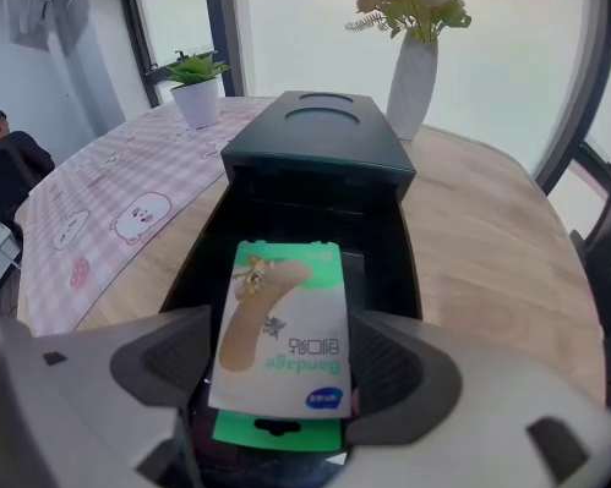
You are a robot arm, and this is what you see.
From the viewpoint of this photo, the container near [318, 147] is 13 centimetres away.
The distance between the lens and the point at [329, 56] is 58 centimetres.
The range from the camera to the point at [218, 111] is 33 centimetres.
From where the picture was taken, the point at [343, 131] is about 15 centimetres away.
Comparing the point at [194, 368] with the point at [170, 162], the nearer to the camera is the point at [194, 368].
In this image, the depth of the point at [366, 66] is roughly 58 centimetres.
